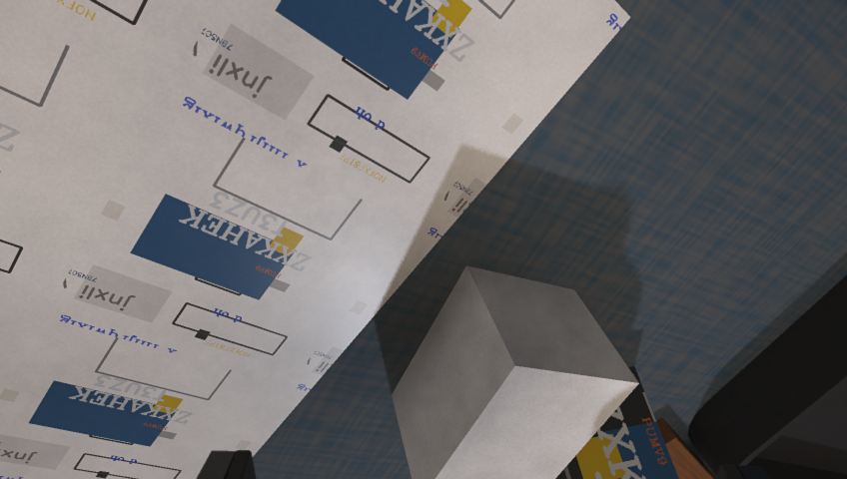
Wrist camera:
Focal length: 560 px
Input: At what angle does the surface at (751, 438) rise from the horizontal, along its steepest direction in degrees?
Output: 90
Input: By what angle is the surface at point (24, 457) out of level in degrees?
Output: 0
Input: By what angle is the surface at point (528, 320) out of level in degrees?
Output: 90
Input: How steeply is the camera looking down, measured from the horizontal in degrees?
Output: 51
